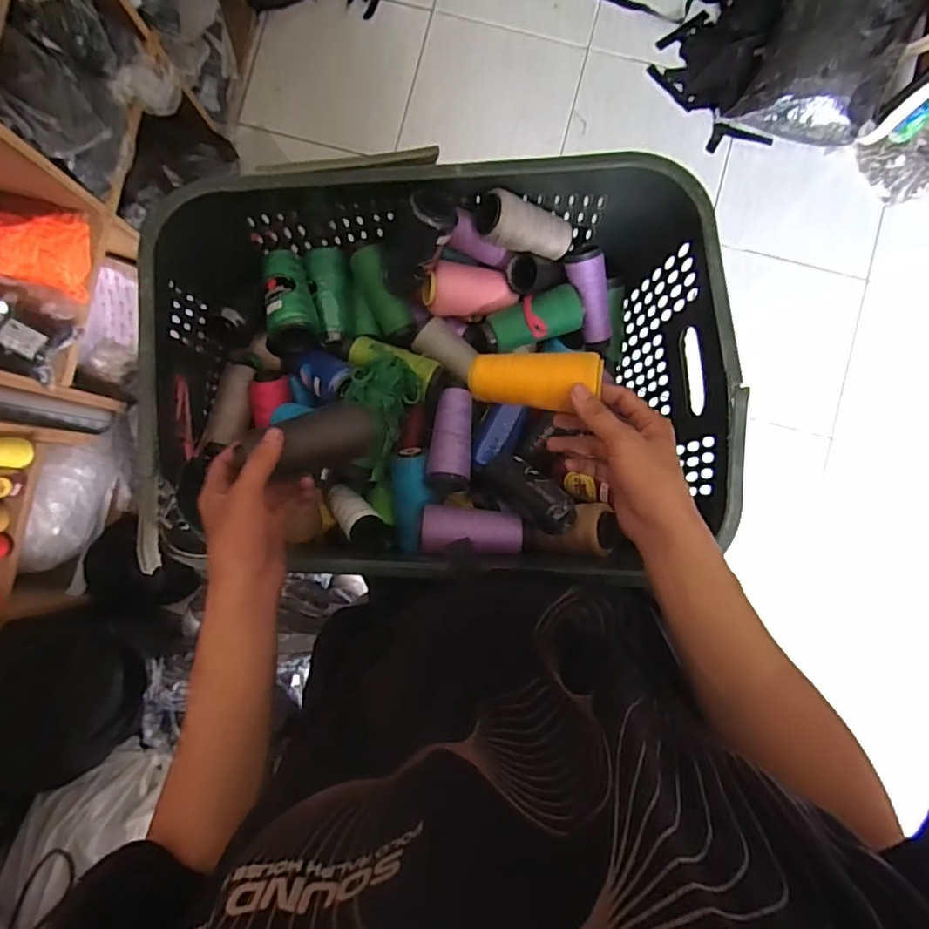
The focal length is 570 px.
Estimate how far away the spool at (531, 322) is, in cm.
66.3
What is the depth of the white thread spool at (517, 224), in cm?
61.7
